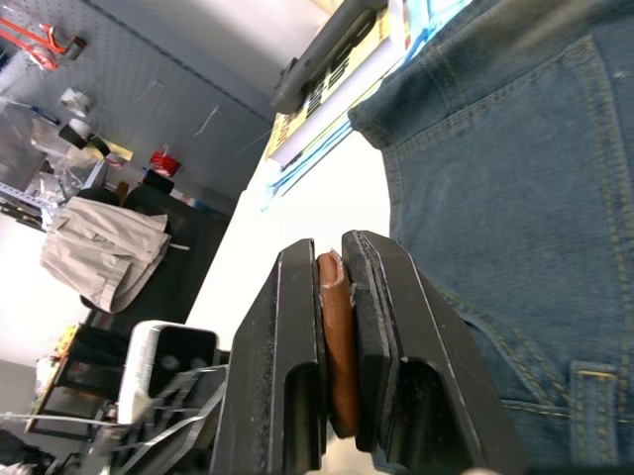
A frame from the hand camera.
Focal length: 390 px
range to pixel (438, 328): 0.063 m.
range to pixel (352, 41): 0.479 m.
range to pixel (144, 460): 0.138 m.
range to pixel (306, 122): 0.500 m.
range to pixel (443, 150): 0.276 m.
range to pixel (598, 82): 0.187 m.
